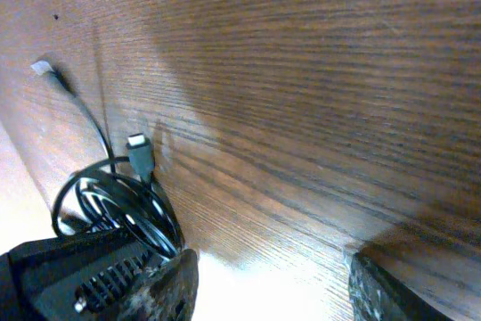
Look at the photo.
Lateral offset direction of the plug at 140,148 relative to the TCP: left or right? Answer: left
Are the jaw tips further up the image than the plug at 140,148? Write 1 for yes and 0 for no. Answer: 0
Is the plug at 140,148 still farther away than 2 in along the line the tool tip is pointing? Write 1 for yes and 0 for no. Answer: 1
